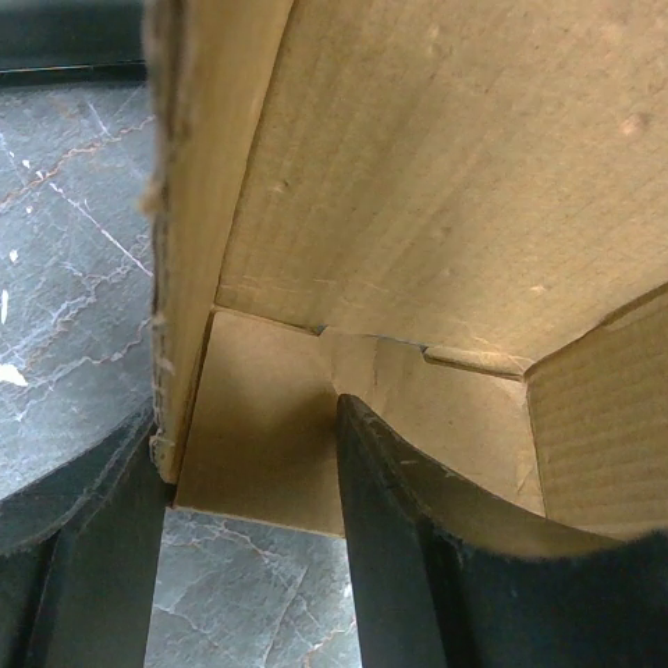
Please find the distance between the box at (494, 208) and the gripper's fingertips.
3 inches
